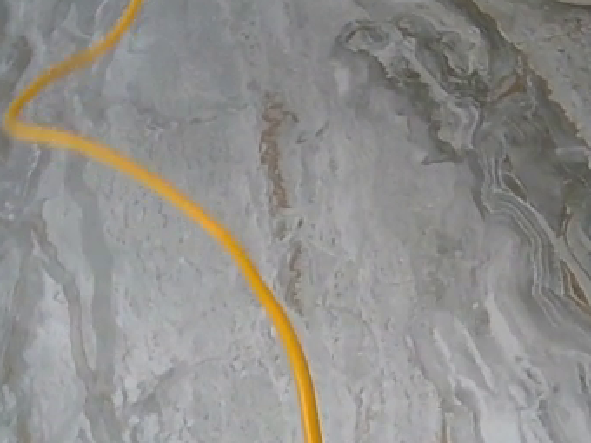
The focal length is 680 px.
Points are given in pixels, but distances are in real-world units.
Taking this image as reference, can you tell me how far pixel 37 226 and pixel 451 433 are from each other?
0.236m

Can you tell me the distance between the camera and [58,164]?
377mm

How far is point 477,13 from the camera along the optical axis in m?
0.342

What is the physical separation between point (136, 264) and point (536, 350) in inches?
7.35

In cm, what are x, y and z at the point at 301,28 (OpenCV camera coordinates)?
(0.3, -10.5, 37.2)

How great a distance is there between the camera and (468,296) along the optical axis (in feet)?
0.900

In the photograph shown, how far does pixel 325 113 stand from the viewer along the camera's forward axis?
1.113ft

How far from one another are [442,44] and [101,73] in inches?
7.73

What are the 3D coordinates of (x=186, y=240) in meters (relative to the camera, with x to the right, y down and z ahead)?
(-0.052, 0.009, 0.328)

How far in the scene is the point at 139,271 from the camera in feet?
1.075

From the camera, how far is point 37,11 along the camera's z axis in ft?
1.468

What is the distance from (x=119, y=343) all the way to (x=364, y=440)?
12.3cm

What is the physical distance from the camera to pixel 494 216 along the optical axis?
287 mm

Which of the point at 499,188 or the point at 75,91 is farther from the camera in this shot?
the point at 75,91

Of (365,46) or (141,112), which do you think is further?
(141,112)

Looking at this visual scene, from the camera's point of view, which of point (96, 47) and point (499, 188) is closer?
point (499, 188)

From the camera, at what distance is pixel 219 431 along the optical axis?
0.278 metres

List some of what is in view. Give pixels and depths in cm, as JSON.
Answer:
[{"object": "grey marble tabletop", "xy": [454, 261], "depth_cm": 28.3}]
